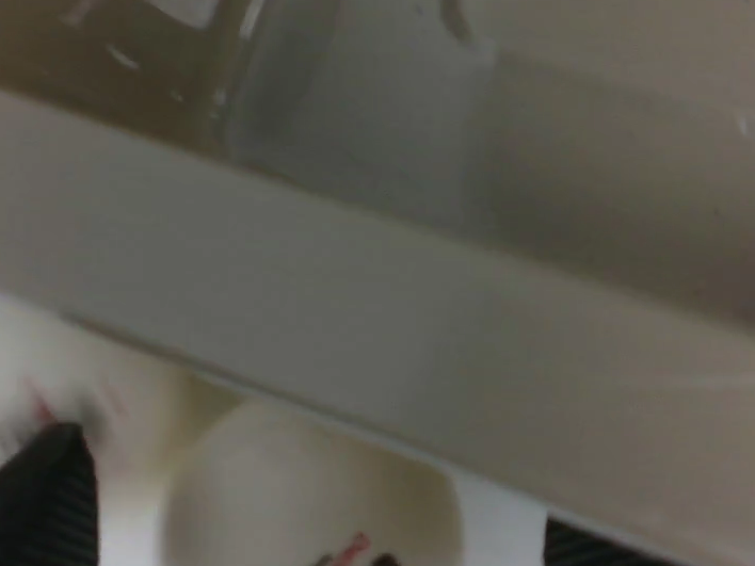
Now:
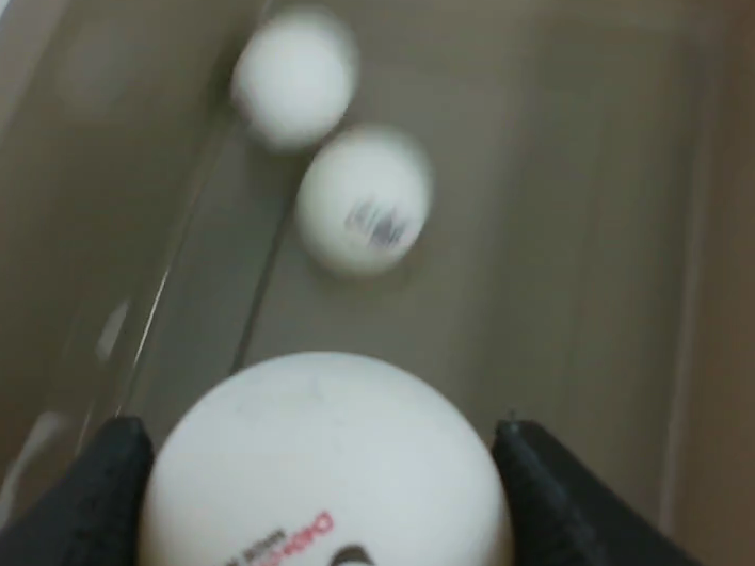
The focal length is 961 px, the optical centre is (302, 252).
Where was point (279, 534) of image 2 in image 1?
moved
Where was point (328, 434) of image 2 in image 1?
moved
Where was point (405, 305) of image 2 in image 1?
out of view
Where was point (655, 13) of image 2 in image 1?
out of view
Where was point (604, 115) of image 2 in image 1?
out of view
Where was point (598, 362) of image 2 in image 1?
out of view
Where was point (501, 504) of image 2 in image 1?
on the gripper
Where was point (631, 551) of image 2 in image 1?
on the gripper
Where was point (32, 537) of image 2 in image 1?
on the gripper
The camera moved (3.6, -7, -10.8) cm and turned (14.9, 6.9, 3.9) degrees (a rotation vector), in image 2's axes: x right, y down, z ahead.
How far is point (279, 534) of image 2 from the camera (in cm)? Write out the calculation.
Match in image 1: it moved, so can't triangulate
Depth ≈ 9.0 cm
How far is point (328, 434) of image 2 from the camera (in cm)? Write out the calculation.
Match in image 1: it moved, so can't triangulate
Depth ≈ 10.1 cm
